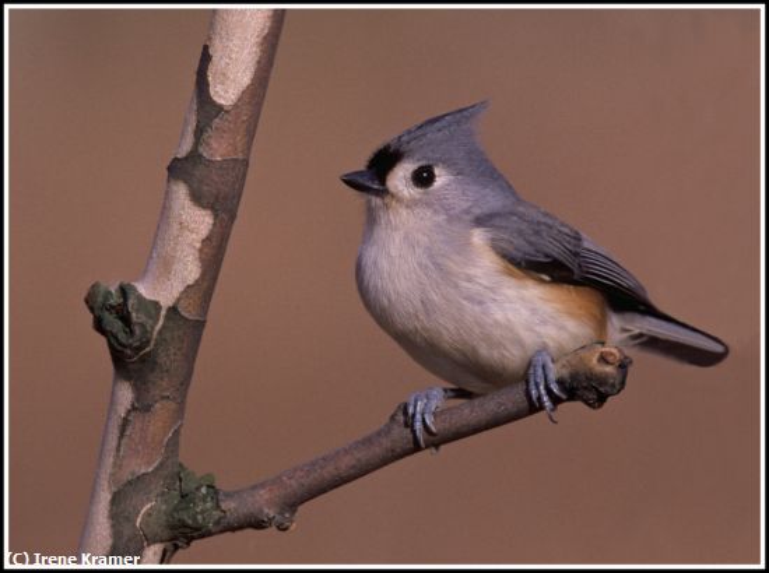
* **camera-to-bird distance:** 43 centimeters
* **distance camera to the spot at pixel (414, 322):** 43 centimeters
* **point-to-point distance the spot at pixel (463, 200)–the bird located at (490, 274):** 4 centimeters
* **nearer of the spot at pixel (476, 412) and the spot at pixel (569, 277):** the spot at pixel (476, 412)
